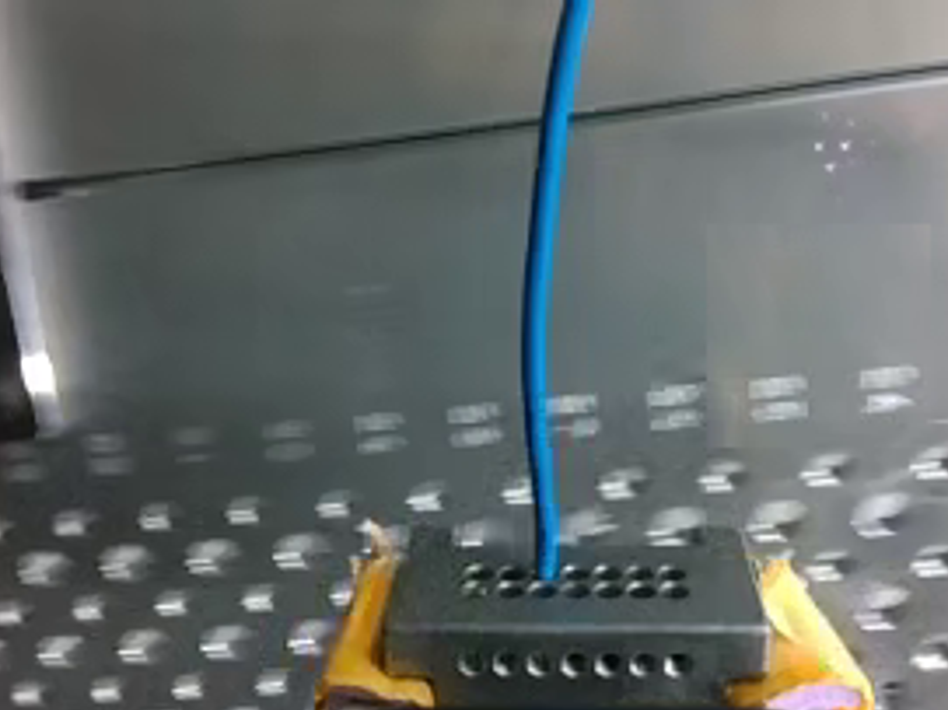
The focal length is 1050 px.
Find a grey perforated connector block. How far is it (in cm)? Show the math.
Position in the image: (641, 631)
Opposite edges: (390, 617), (764, 617)
Apparent size = 764 - 390 = 374 px
Real size: about 4.0 cm
Distance = focal length * real size / apparent size = 1050 * 4.0 / 374 = 11.2 cm
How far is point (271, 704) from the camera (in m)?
0.23
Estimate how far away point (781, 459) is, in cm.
20.5
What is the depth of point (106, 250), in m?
0.21
